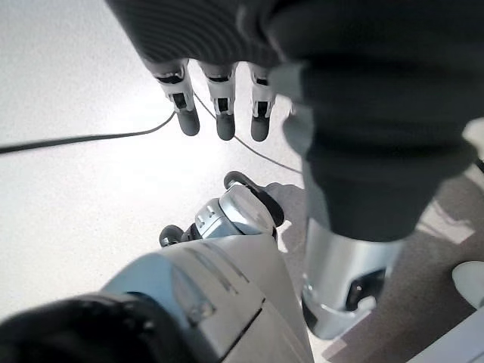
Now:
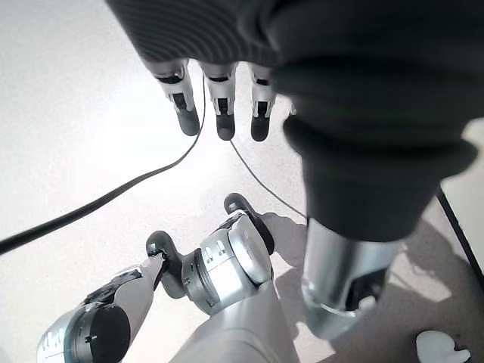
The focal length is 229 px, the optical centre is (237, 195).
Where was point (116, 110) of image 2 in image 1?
[100, 119]
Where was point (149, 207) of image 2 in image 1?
[155, 205]
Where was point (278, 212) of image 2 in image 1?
[282, 180]
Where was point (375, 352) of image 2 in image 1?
[411, 295]
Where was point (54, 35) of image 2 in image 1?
[26, 62]
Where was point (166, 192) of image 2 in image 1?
[168, 187]
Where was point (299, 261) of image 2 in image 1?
hidden
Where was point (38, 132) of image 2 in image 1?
[36, 160]
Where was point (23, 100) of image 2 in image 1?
[15, 132]
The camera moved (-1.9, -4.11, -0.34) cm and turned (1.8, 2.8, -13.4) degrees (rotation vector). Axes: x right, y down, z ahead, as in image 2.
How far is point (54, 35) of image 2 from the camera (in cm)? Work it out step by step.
In image 1: (26, 62)
Lens distortion: too large to triangulate
Estimated depth: about 63.3 cm
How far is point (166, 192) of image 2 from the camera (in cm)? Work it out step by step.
In image 1: (168, 187)
Lens distortion: small
With the camera's turn undone = (168, 187) rotated by (-1.8, -2.8, 13.4) degrees = (159, 177)
Disparity in y = 177 - 192 = -15 px
Pixels from centre = 177 - 195 = -18 px
Depth = (focal length * move down - pixels from centre * move ahead) / disparity = (229 * (-4.11) - (-18) * (-0.34)) / (-15) = (-941.19 - 6.12) / (-15) = -947.31 / (-15) = 63.2 cm
